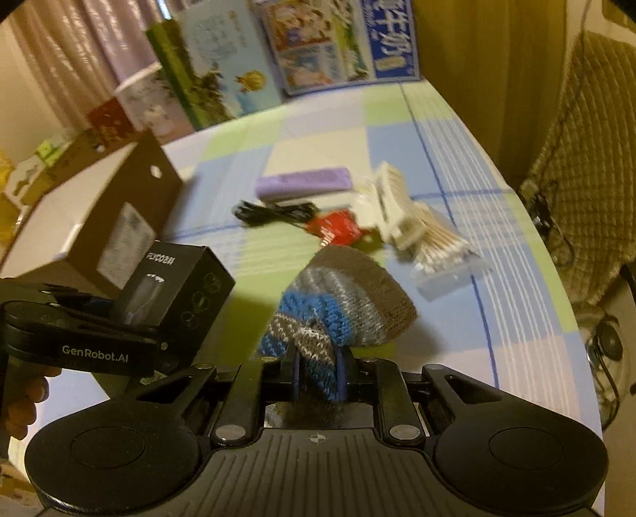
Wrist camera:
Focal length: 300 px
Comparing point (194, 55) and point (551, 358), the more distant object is point (194, 55).
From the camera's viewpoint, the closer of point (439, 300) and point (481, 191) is point (439, 300).
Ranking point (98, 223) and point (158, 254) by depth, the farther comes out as point (98, 223).
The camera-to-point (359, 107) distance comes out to 452 millimeters.
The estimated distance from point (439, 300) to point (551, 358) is 110 millimeters.
